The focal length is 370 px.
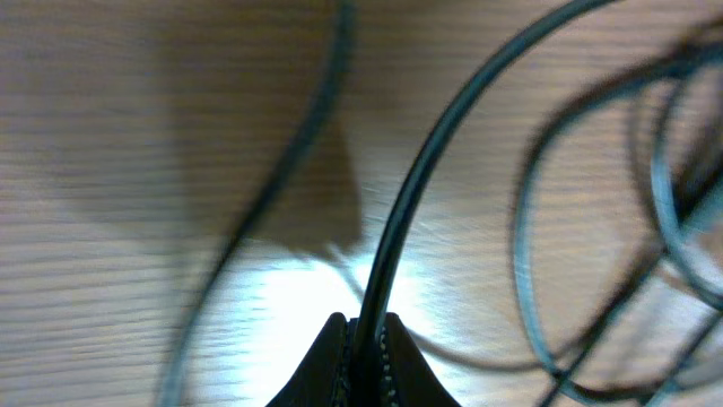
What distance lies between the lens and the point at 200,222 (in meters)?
0.106

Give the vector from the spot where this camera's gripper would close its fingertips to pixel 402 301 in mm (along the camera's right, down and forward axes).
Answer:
(14, -1, 30)

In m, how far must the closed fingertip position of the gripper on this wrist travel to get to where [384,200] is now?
0.040

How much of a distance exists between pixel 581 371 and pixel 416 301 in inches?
3.26

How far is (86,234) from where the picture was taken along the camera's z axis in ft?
0.333

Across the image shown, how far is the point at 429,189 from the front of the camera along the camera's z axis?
115 mm

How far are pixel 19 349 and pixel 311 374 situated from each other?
104mm

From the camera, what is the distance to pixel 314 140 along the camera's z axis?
10.4 centimetres

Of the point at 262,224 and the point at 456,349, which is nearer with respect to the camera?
the point at 262,224

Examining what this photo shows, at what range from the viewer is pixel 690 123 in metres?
0.124

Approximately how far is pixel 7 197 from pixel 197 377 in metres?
0.075

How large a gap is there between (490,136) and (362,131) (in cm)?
4.0

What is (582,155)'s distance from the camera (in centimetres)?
12.0

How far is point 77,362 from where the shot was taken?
0.112m

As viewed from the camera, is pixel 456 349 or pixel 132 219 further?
pixel 456 349

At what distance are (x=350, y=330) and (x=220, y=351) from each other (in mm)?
58

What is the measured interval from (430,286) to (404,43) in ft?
0.253

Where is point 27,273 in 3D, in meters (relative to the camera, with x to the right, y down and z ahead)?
(-0.095, 0.019, 0.102)

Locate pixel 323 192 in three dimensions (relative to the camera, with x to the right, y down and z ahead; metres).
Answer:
(-0.012, -0.003, 0.109)

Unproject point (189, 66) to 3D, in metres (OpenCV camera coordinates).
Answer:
(-0.045, -0.036, 0.094)

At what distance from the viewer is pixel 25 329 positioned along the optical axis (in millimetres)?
106

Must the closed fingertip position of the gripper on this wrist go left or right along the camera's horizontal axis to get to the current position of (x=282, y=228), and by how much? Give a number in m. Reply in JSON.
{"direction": "left", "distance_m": 0.024}

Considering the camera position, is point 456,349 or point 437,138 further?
point 456,349

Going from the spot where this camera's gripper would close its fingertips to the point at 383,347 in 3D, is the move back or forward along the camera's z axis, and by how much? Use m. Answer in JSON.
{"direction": "back", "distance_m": 0.019}

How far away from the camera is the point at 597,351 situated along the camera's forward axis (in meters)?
0.147
